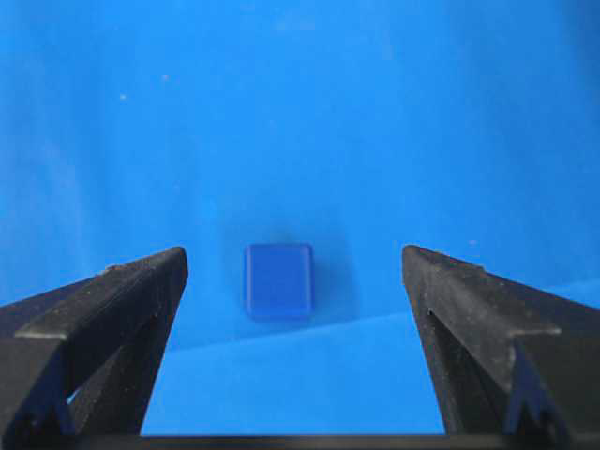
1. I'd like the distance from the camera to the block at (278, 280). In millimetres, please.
The block at (278, 280) is at a depth of 364 mm.
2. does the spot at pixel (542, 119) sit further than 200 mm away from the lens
Yes
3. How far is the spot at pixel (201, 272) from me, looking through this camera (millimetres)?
The spot at pixel (201, 272) sits 400 mm from the camera.
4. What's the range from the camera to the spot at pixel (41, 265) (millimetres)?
The spot at pixel (41, 265) sits 389 mm from the camera.
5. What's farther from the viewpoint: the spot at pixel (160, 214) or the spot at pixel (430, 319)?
When the spot at pixel (160, 214) and the spot at pixel (430, 319) are compared by camera distance, the farther is the spot at pixel (160, 214).
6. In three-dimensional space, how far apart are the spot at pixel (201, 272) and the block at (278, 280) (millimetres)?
Straight-line distance, the spot at pixel (201, 272) to the block at (278, 280): 63 mm.
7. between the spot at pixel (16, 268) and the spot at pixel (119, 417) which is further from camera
When the spot at pixel (16, 268) and the spot at pixel (119, 417) are compared by camera distance, the farther is the spot at pixel (16, 268).
